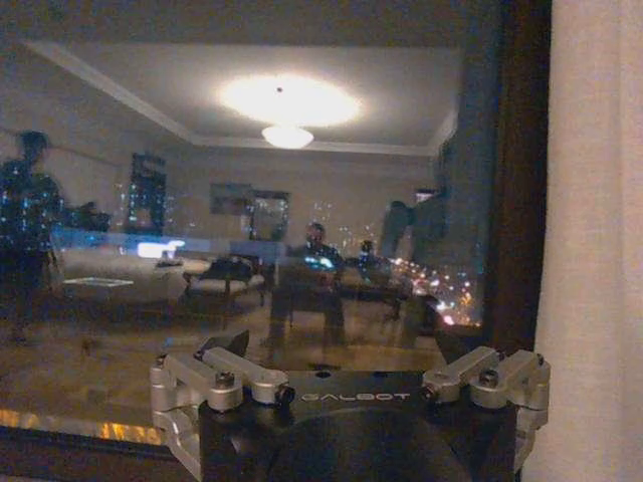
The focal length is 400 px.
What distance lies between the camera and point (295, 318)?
0.831 metres

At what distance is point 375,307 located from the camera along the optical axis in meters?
0.807

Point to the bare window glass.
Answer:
(251, 251)
